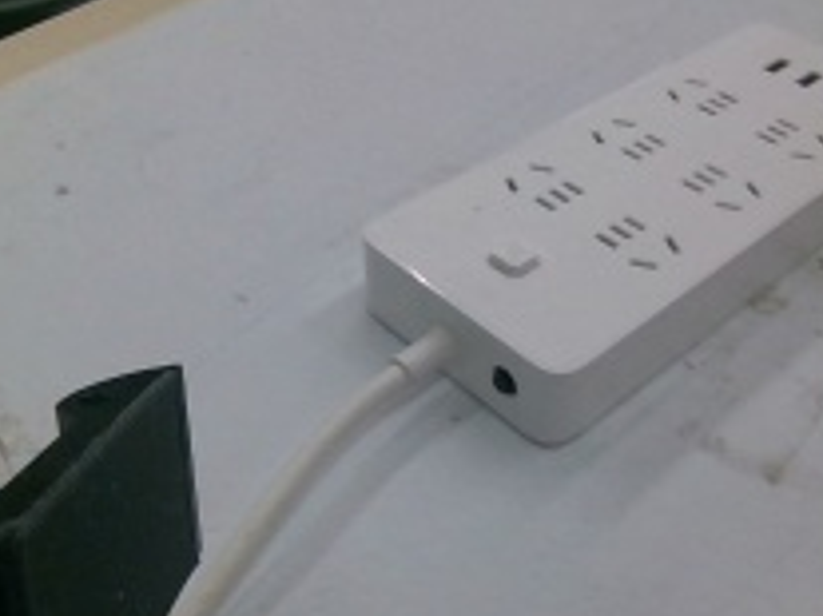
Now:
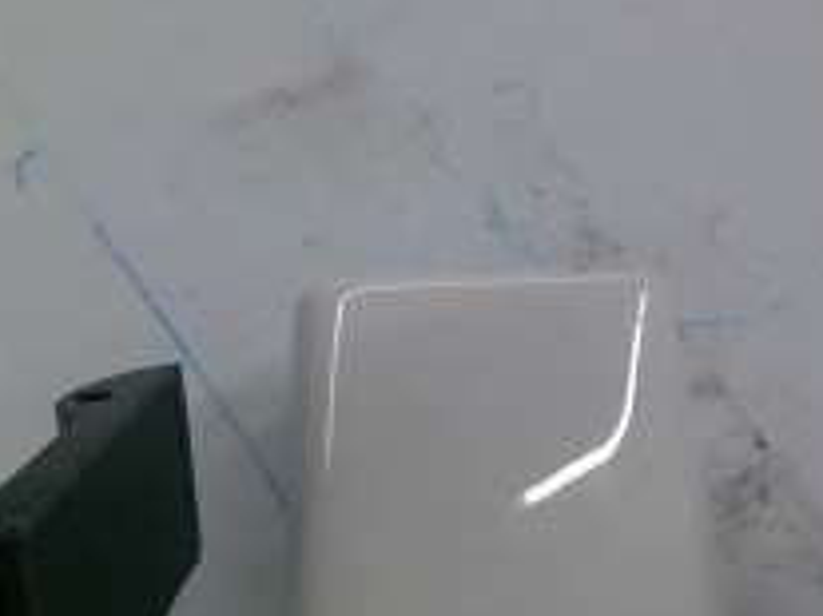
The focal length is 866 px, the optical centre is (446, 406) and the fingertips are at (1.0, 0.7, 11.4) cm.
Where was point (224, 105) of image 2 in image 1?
out of view
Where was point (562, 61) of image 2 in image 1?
[4, 333]
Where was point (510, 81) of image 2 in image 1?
out of view
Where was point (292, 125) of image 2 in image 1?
out of view
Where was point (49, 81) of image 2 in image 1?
out of view
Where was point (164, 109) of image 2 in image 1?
out of view
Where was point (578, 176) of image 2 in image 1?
[2, 391]
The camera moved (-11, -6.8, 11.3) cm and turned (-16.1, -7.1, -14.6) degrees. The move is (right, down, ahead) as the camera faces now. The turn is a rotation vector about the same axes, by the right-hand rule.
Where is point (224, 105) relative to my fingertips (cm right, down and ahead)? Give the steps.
Match in image 1: out of view, so can't triangulate
Depth by eye ≈ 15.1 cm
Right of the camera = (x - centre x) * depth / focal length = (224 - 446) * 15.1 / 866 = -3.9 cm
Down from the camera = (y - centre y) * depth / focal length = (105 - 406) * 15.1 / 866 = -5.2 cm
From the fingertips = (right, down, depth) - fingertips = (-3.9, -5.2, 15.1) - (1.0, 0.7, 11.4) = (-4.9, -5.9, 3.7) cm
Is that point where the fingertips would close? no
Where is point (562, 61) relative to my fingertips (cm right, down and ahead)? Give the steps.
Match in image 1: (4, 333)
Lens distortion: small
Corrected for the turn = (4, 333) rotated by (16.1, 7.1, 14.6) degrees = (166, -14)
Disparity in x = 166 - 562 = -396 px
Pixels from centre = 166 - 446 = -280 px
Depth = (focal length * move right - pixels from centre * move ahead) / disparity = (866 * (-11) - (-280) * 11.3) / (-396) = (-9526 - (-3164)) / (-396) = -6362 / (-396) = 16.1 cm
Right of the camera = (x - centre x) * depth / focal length = (562 - 446) * 16.1 / 866 = 2.2 cm
Down from the camera = (y - centre y) * depth / focal length = (61 - 406) * 16.1 / 866 = -6.4 cm
From the fingertips = (right, down, depth) - fingertips = (2.2, -6.4, 16.1) - (1.0, 0.7, 11.4) = (1.2, -7.1, 4.7) cm
Is that point where the fingertips would close? no
